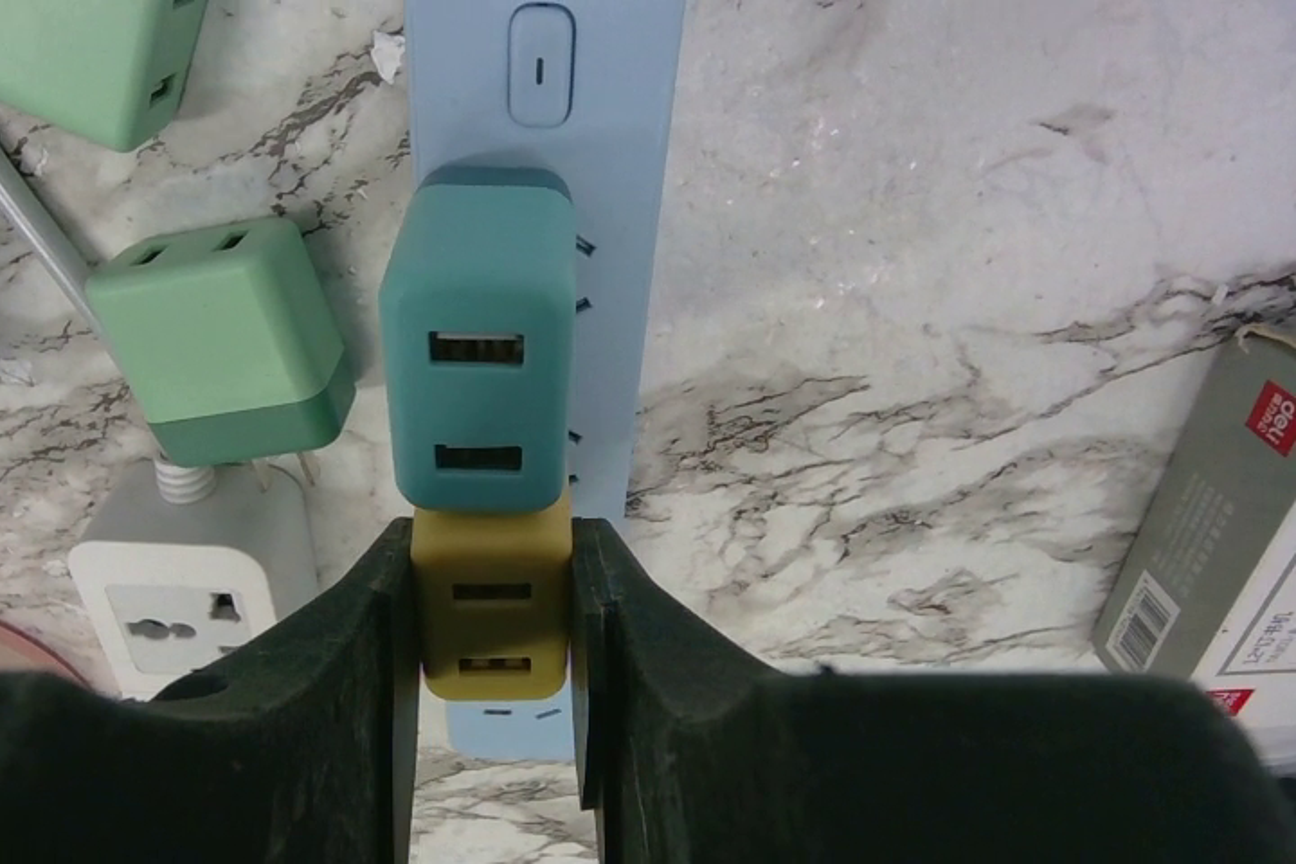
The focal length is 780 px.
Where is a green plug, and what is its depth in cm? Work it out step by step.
Position in the image: (206, 301)
Edge pixels: (130, 385), (327, 306)
Apparent size = sqrt((327 - 130)^2 + (385 - 306)^2) = 212 px
True size ≈ 4.3 cm
Depth = focal length * true size / apparent size = 780 * 4.3 / 212 = 15.8 cm
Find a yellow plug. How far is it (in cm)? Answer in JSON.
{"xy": [486, 557], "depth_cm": 12.0}
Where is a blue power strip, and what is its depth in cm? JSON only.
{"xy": [540, 76], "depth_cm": 12.5}
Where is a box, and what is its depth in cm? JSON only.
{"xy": [1197, 620], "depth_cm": 19.6}
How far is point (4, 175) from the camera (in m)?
0.158
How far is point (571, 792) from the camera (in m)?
0.294
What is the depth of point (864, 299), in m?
0.178
